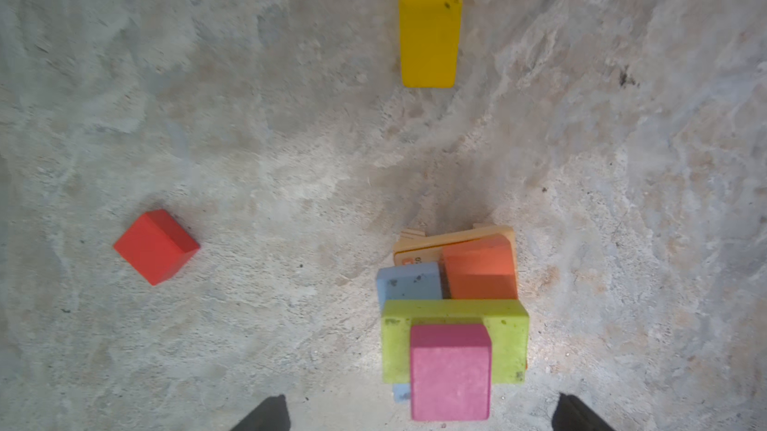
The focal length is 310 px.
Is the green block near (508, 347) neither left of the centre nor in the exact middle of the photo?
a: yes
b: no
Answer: a
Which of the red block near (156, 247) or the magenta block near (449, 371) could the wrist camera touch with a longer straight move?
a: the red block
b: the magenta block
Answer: a
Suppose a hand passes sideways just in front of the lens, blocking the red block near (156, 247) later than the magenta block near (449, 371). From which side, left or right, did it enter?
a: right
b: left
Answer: a
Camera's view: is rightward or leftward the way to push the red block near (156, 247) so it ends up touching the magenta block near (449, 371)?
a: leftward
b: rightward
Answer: b
